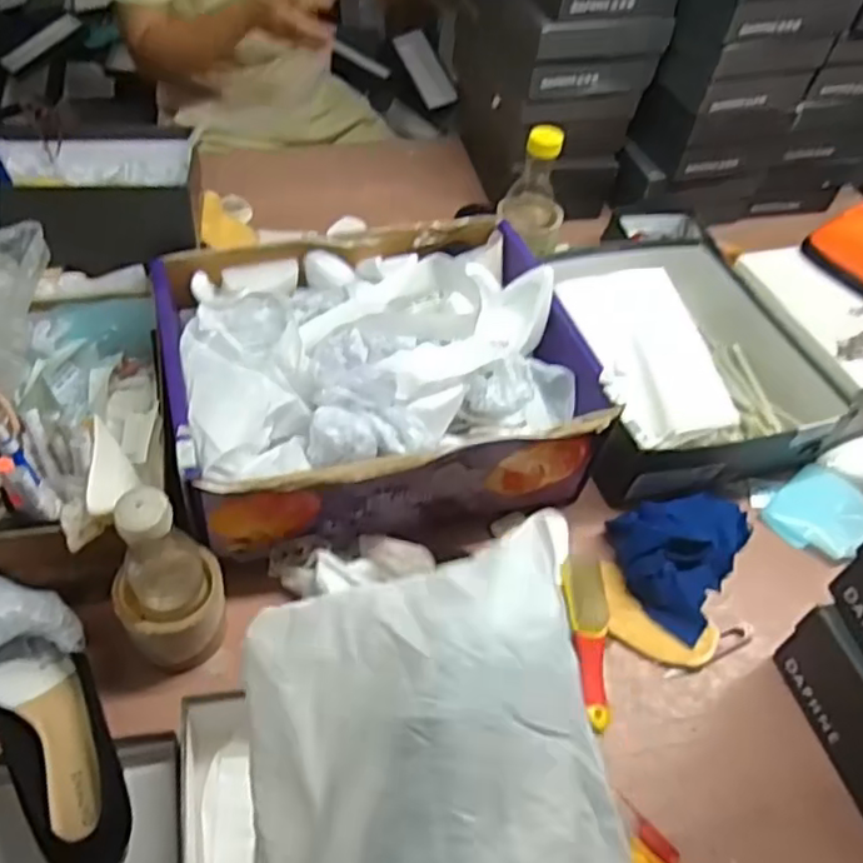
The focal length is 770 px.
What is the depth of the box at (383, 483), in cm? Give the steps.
Opposite edges: (164, 415), (599, 362)
Actual size ≈ 45.1 cm
Apparent size = √((599 − 164)² + (415 − 362)²) = 438 px
Depth = focal length × actual size ÷ apparent size = 770 × 45.1 ÷ 438 = 79.3 cm
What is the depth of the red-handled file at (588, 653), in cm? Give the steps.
Opposite edges: (572, 554), (603, 733)
Actual size ≈ 16.4 cm
Apparent size = √((603 − 572)² + (733 − 554)²) = 182 px
Depth = focal length × actual size ÷ apparent size = 770 × 16.4 ÷ 182 = 69.4 cm
